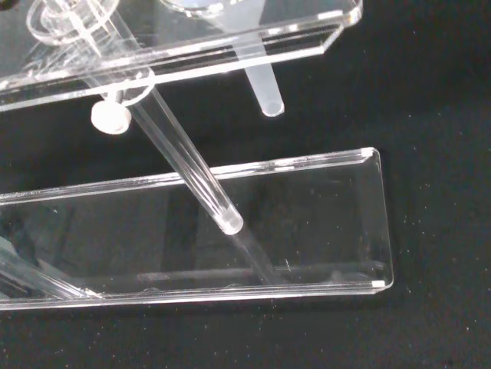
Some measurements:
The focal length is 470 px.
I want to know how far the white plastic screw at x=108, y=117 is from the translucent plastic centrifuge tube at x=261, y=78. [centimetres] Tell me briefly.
About 6.3cm, straight-line.
